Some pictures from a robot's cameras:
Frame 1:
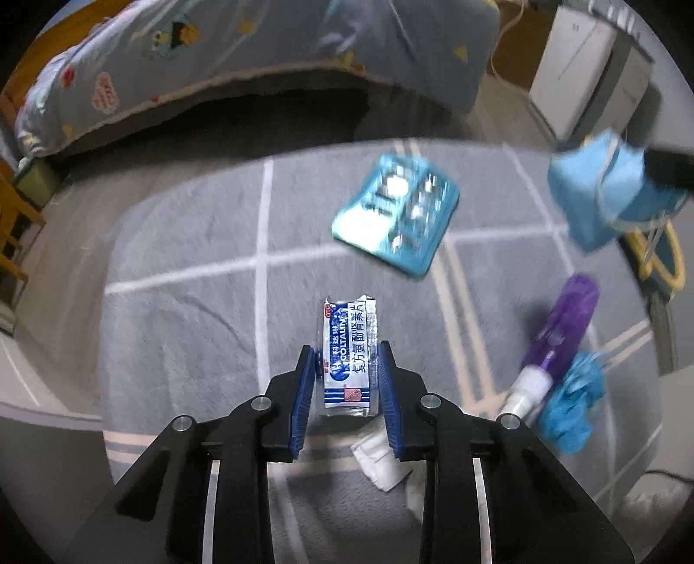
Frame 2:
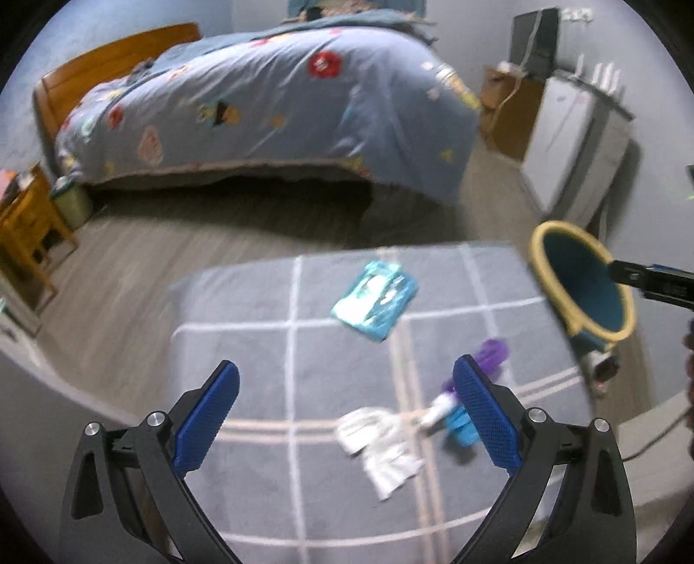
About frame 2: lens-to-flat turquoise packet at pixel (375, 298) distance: 0.318 m
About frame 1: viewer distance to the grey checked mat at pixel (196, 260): 0.171 m
